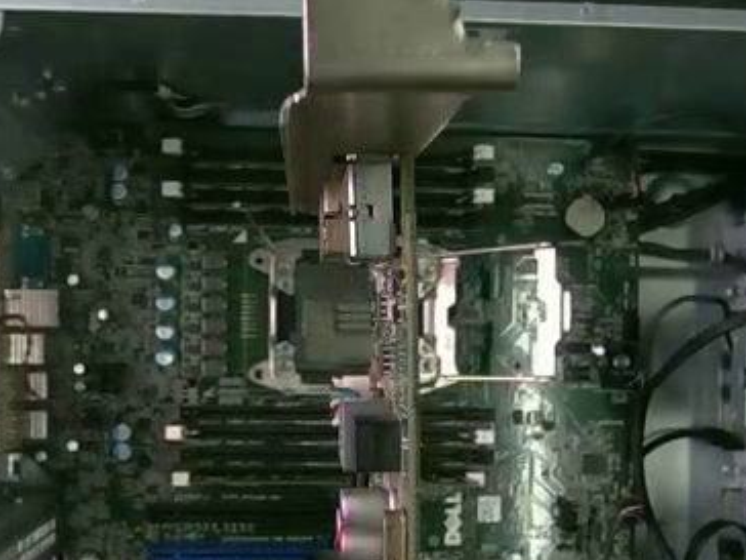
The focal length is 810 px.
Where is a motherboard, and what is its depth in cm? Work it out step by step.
Pixel: (179, 396)
Endpoints: (26, 414), (626, 429)
Span in the image = sqrt((626 - 26)**2 + (429 - 414)**2) = 600 px
Real span ~ 29.3 cm
Depth = focal length * real span / span in the image = 810 * 29.3 / 600 = 39.6 cm
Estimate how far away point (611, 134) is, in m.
0.392
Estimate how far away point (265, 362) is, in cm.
39.5
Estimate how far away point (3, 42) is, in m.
0.253
